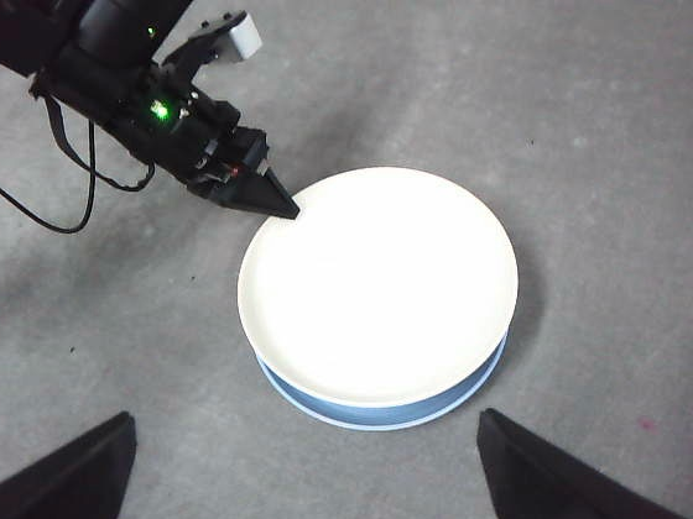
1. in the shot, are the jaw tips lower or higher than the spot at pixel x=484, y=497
The jaw tips are higher in the shot.
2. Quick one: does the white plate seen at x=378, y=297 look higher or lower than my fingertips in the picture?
The white plate seen at x=378, y=297 is higher in the picture.
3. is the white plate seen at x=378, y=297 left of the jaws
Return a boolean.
false
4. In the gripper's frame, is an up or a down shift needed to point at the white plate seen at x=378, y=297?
Move down.
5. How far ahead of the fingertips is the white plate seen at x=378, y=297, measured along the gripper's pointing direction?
29.2 centimetres ahead.
